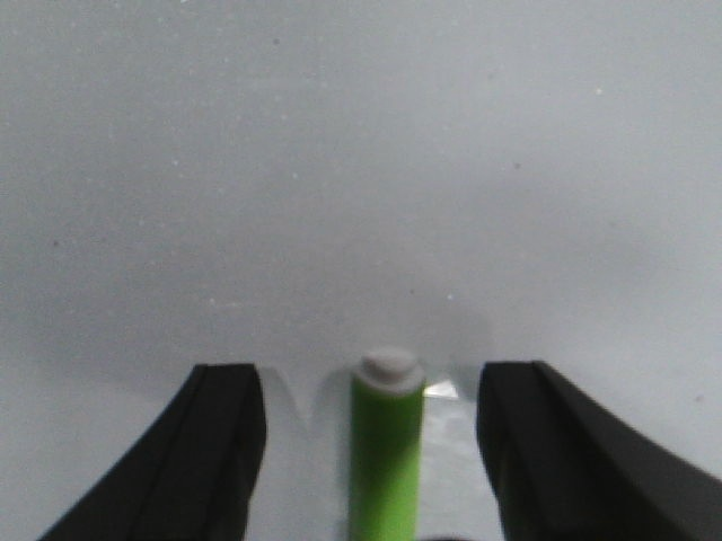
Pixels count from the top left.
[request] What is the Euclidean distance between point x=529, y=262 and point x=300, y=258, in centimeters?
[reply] The segment joining point x=529, y=262 and point x=300, y=258 has a length of 5.1 cm.
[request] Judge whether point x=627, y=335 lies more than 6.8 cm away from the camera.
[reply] Yep.
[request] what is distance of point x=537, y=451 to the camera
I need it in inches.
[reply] The distance from the camera to point x=537, y=451 is 3.3 in.
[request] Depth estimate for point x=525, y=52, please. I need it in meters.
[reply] Point x=525, y=52 appears at a camera distance of 0.114 m.
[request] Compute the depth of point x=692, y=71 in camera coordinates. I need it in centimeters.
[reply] Looking through the camera, point x=692, y=71 is about 11.6 cm away.
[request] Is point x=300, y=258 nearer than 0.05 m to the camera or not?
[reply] Nope.
